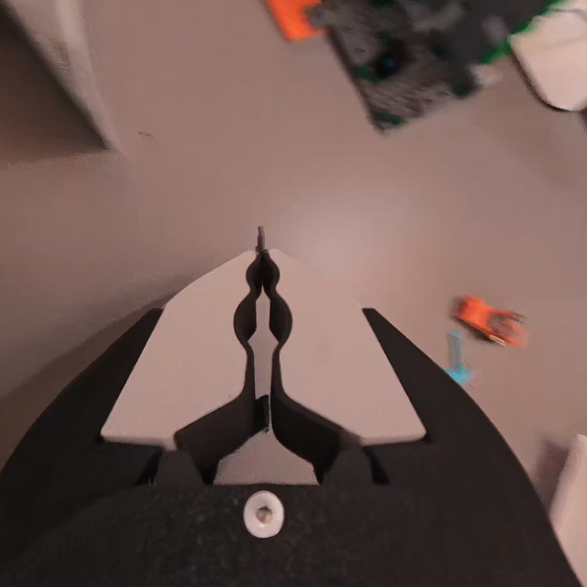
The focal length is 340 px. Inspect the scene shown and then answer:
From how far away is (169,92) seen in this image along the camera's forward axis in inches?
7.25

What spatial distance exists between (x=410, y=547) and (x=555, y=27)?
0.41m

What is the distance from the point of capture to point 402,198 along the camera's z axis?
0.768ft

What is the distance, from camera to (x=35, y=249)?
0.16 metres

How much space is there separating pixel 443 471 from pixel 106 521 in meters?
0.05

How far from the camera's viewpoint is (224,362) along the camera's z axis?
79 millimetres

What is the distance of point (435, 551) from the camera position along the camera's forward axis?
0.163 feet

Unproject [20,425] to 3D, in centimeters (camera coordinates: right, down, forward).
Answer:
(-12.9, 6.1, 15.0)

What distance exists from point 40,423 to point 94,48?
0.672 ft

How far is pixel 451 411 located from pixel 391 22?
268mm

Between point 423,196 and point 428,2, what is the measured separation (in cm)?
14.1

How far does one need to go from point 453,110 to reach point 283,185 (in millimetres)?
149

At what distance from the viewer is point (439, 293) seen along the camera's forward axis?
0.24m

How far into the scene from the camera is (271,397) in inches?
3.21

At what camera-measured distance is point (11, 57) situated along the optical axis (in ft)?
0.52

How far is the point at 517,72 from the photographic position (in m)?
0.28

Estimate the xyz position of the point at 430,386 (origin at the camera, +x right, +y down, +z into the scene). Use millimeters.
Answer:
(29, 20, 78)

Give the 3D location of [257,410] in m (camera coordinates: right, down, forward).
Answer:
(-0.021, 0.064, 0.191)
